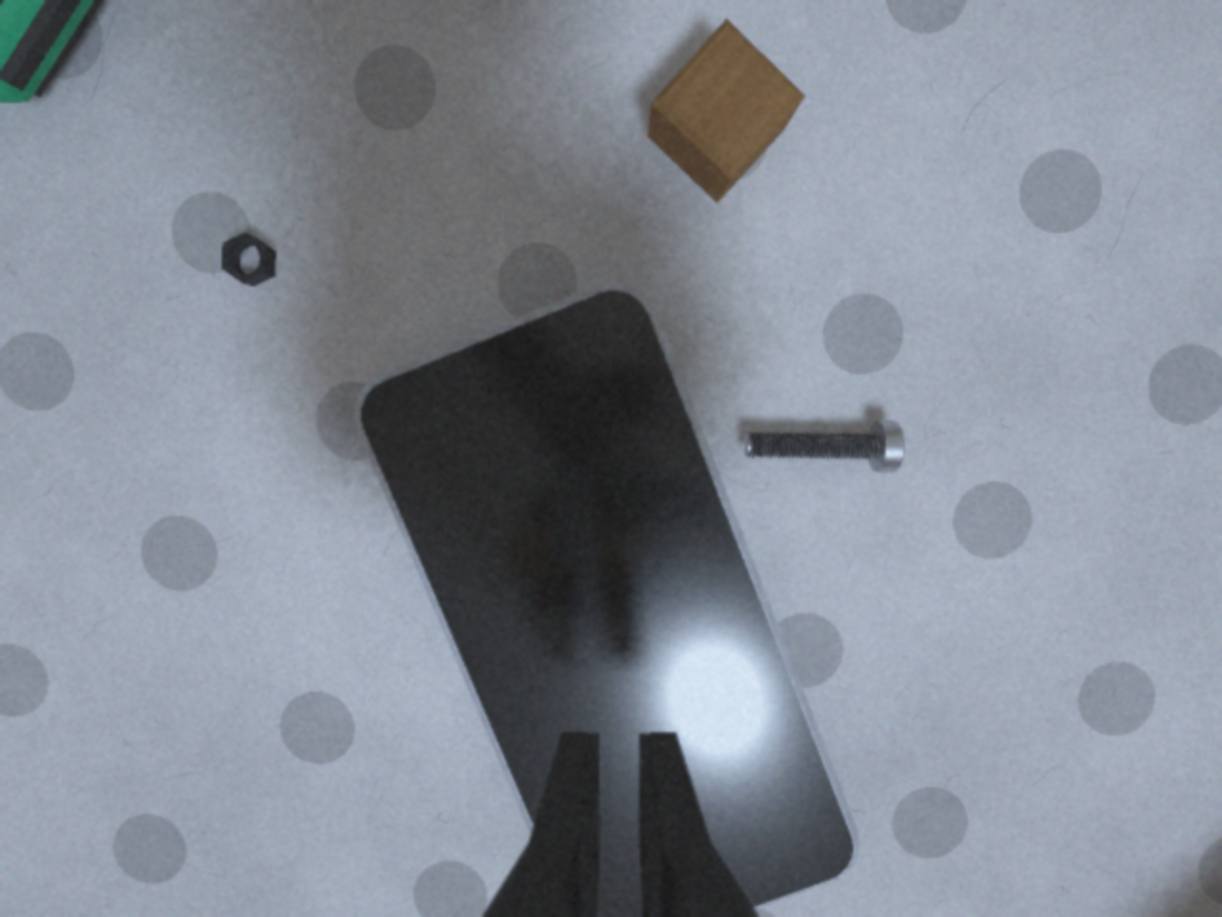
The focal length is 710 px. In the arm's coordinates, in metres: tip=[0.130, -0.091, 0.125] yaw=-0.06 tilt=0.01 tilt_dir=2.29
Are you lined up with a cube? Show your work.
Cube: at (722, 111)
Spot straight below the gripper: (619, 693)
Offset right in the picture ≈ 0.020 m
Offset up in the picture ≈ 0.120 m
Picture right, in the arm's axes = (cos(yaw), sin(yaw)) = (cos(-0.06), sin(-0.06)) = (0.998, -0.060)
Picture up, in the arm's axes = (-sin(yaw), cos(yaw)) = (0.060, 0.998)
Move = offset right × picture right + offset up × picture up = 0.020 × (0.998, -0.060) + 0.120 × (0.060, 0.998) = (0.027, 0.119) m
Target = tip + move = (0.130, -0.091) + (0.027, 0.119) = (0.157, 0.028) m
Distance to move = √(0.027² + 0.119²) = 0.122 m
Lined up (within 0.02 m)? 0.122 ≥ 0.02, so no
